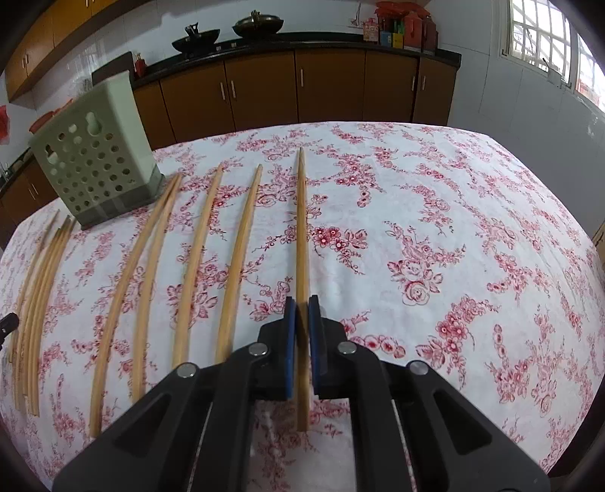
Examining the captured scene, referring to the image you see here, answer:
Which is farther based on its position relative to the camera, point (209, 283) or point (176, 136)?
point (176, 136)

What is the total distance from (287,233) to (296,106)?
1255 mm

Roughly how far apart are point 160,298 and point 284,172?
0.160 m

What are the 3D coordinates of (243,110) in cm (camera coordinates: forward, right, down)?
(110.1, -32.2, -75.7)

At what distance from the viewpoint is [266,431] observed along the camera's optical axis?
0.085 m

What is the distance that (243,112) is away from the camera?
1.112m

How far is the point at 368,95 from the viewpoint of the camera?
1139mm

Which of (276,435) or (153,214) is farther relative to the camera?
(153,214)

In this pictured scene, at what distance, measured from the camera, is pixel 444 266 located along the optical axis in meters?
0.141

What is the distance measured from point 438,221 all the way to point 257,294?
0.503 ft

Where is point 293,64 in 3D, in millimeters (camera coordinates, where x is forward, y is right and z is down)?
(946, -43, -962)

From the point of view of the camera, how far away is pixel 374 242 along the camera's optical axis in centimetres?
15.8

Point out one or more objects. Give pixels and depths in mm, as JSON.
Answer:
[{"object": "tablecloth", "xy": [454, 227], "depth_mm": 166}]

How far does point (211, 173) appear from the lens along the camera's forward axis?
22.9 centimetres

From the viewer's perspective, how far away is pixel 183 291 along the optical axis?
0.133 meters

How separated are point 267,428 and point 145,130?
1.493m

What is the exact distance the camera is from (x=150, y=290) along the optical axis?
0.136m
